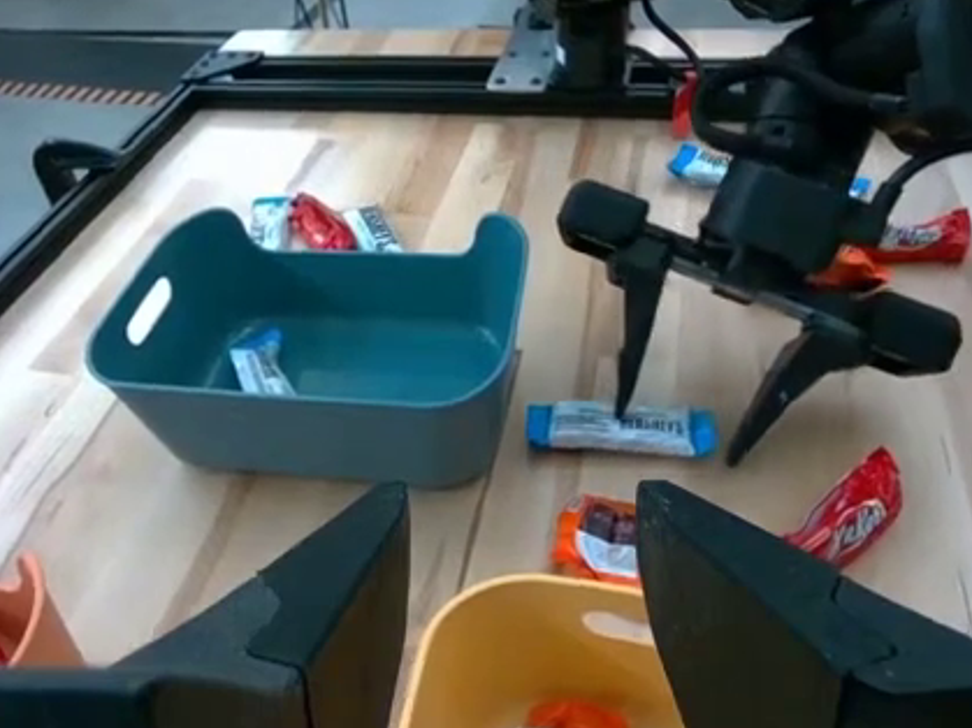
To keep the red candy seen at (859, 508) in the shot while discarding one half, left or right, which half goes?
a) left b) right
a)

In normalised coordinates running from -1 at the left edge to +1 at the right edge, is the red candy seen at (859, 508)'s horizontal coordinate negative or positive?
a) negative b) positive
b)

